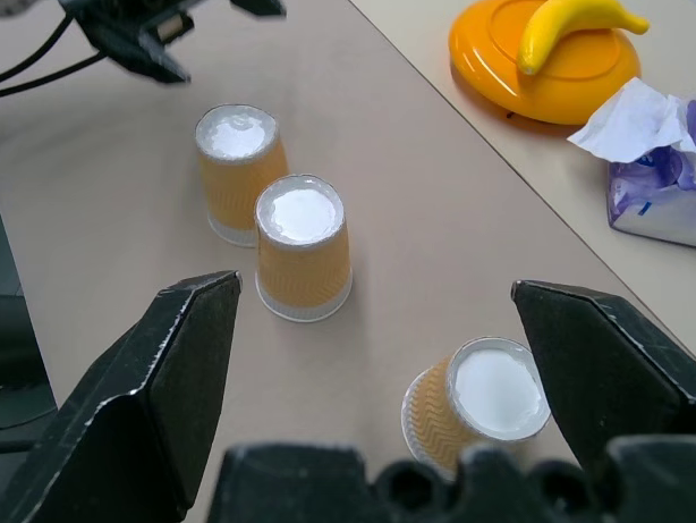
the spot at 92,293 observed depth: 31.4 centimetres.
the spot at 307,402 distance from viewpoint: 28.9 centimetres.
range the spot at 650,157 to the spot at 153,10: 38.6 centimetres.
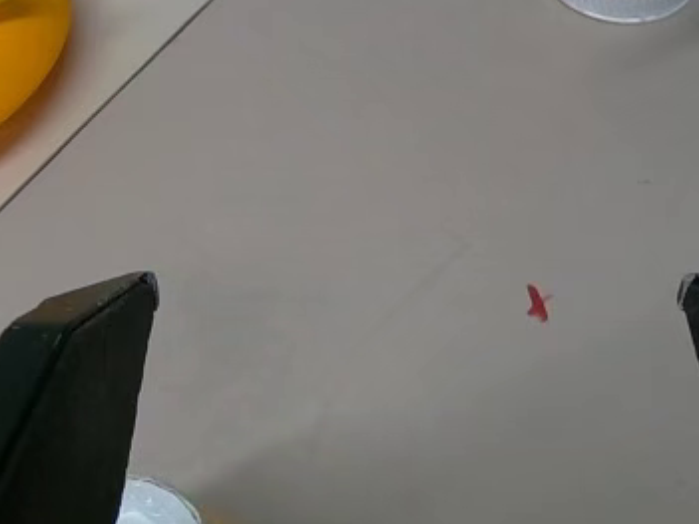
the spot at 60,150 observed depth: 35.8 centimetres.
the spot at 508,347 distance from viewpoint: 28.8 centimetres.
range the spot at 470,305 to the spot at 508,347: 2.2 centimetres.
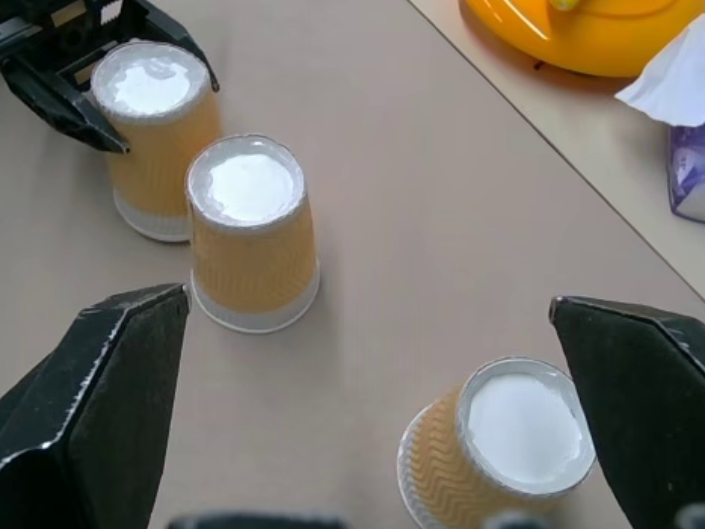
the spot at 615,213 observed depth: 38.2 centimetres.
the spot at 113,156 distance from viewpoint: 29.4 centimetres.
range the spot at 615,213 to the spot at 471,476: 22.9 centimetres.
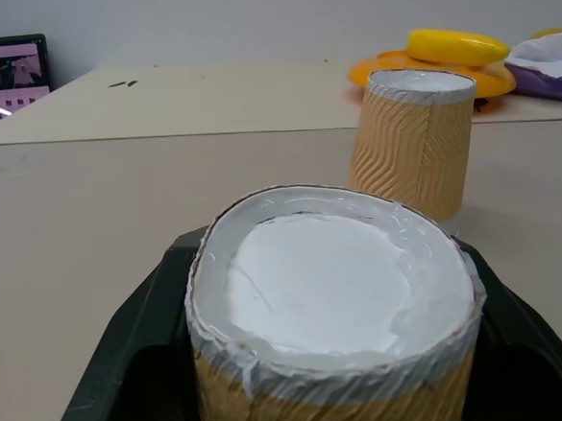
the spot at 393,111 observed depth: 17.8 centimetres.
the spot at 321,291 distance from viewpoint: 6.4 centimetres.
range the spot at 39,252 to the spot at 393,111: 20.5 centimetres.
